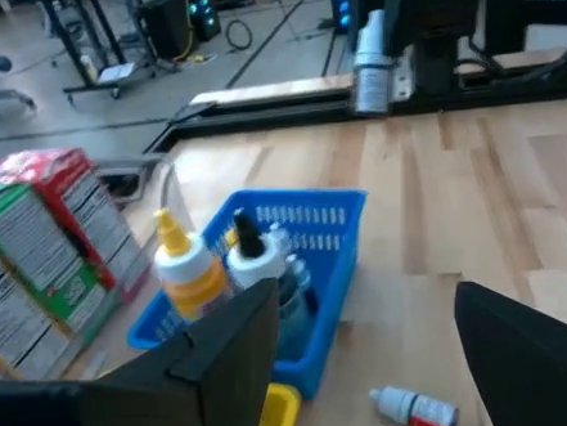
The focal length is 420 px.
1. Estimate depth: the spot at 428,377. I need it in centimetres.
roughly 23.7cm
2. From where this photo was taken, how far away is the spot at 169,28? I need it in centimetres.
roughly 394.3cm
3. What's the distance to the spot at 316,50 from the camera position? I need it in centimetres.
roughly 362.9cm
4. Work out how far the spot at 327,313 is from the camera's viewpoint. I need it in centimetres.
roughly 22.9cm
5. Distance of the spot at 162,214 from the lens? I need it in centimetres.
roughly 22.0cm
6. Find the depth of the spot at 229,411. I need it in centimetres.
roughly 7.2cm
